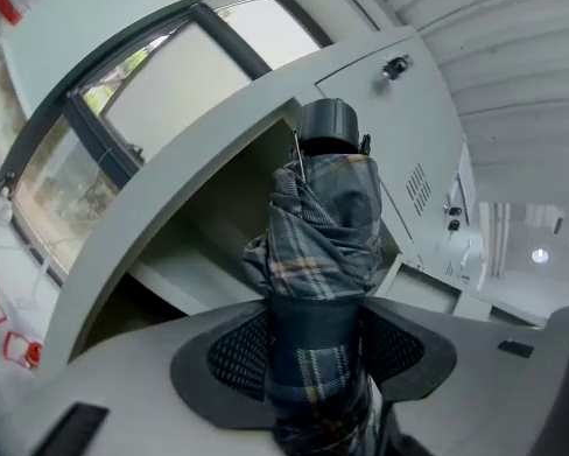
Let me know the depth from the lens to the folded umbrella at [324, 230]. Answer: Roughly 7.6 cm.
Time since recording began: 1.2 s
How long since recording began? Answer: It has been 1.2 s since recording began.
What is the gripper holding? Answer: The gripper is holding a folded plaid umbrella.
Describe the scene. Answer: A folded dark plaid umbrella is in front of a light grey metal locker with an open compartment. Windows with dark frames are at the upper left, and a white corrugated ceiling is at the upper right. Part of the gripper is visible along the bottom.
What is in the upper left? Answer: A dark-framed window
